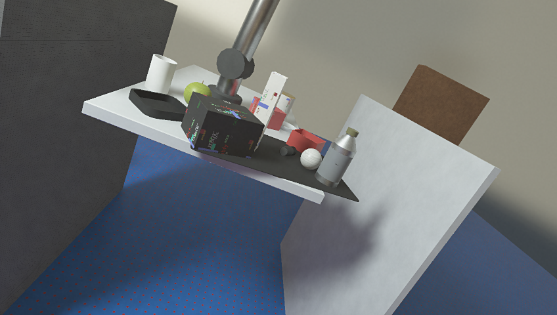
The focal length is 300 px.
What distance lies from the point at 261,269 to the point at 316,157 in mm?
1103

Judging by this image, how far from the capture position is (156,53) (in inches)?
55.99

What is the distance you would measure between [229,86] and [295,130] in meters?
0.294

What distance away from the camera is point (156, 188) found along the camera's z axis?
1.935m

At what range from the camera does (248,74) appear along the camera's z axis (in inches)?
42.60

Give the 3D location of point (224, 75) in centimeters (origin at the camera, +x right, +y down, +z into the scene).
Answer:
(-18.3, -27.8, 102.5)

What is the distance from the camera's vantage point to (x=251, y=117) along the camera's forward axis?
0.682 metres

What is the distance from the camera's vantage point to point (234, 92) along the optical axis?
1.073m

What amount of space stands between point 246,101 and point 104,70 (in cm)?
52.2

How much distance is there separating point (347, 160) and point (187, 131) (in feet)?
1.250

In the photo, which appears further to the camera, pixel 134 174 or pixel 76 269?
pixel 134 174

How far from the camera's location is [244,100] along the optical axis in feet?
4.195

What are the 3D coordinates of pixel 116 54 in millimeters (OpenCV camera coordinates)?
(-548, -348, 1027)

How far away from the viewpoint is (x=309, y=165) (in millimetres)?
789

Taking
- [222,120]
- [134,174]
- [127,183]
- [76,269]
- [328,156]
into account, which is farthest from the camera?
[134,174]

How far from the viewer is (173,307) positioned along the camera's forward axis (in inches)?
49.00

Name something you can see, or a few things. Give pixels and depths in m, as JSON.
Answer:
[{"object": "bottle", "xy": [337, 159], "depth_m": 0.741}, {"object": "ball", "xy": [311, 159], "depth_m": 0.783}, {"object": "box", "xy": [270, 100], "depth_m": 0.716}, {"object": "tray", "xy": [305, 142], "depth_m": 0.921}]

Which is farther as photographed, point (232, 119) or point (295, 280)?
point (295, 280)
